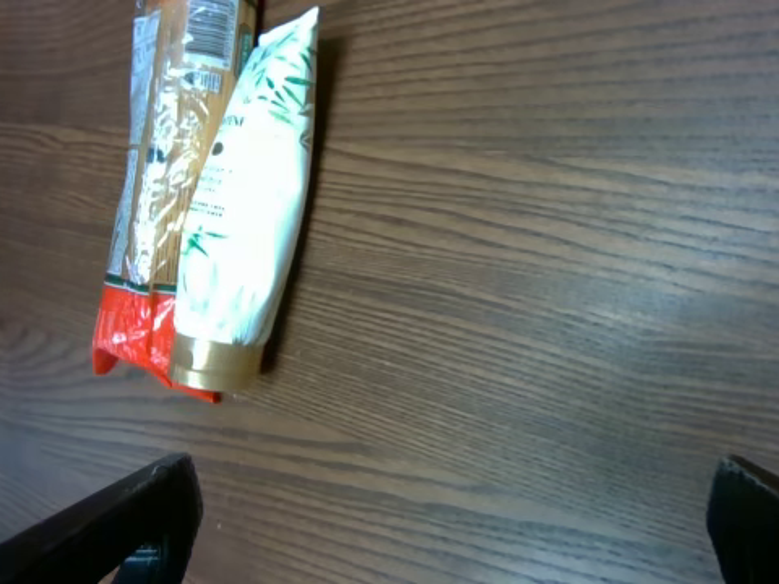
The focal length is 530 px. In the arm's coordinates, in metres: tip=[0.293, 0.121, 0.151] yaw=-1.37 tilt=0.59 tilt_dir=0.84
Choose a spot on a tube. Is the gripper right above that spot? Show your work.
Tube: pixel (241, 227)
Going straight down, the gripper lands at: (582, 377)
Gap right in the picture ≈ -0.177 m
Gap up in the picture ≈ 0.074 m
Picture right, in the arm's axes = (cos(yaw), sin(yaw)) = (cos(-1.37), sin(-1.37)) = (0.199, -0.980)
Picture up, in the arm's axes = (-sin(yaw), cos(yaw)) = (0.980, 0.199)
Move = gap right · picture right + gap up · picture up = -0.177 · (0.199, -0.980) + 0.074 · (0.980, 0.199) = (0.037, 0.188) m
New position = tip + move = (0.293, 0.121) + (0.037, 0.188) = (0.330, 0.309) m
Distance to move = √(0.037² + 0.188²) = 0.192 m
Lined up (within 0.02 m)? 0.192 ≥ 0.02, so no
